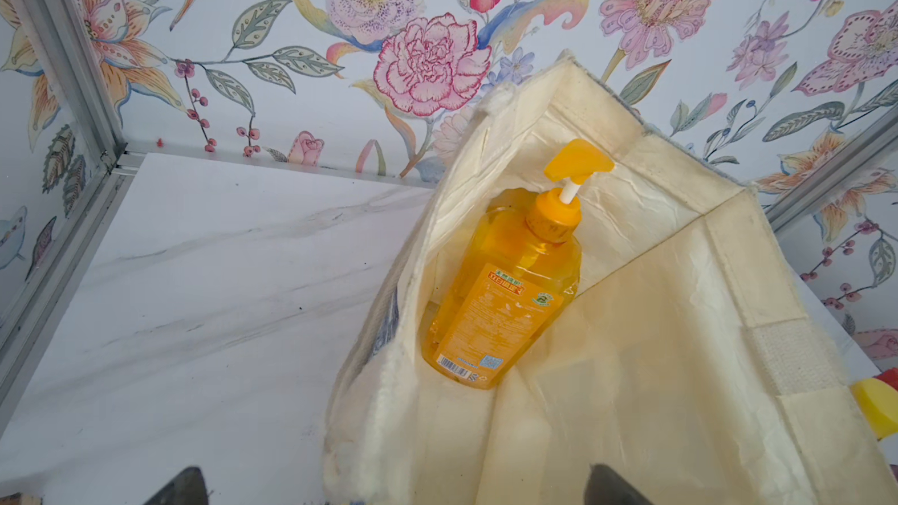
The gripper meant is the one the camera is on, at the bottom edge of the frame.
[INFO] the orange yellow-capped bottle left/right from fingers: Right 8.9 centimeters.
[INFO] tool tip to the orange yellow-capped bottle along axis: 19.3 centimeters.
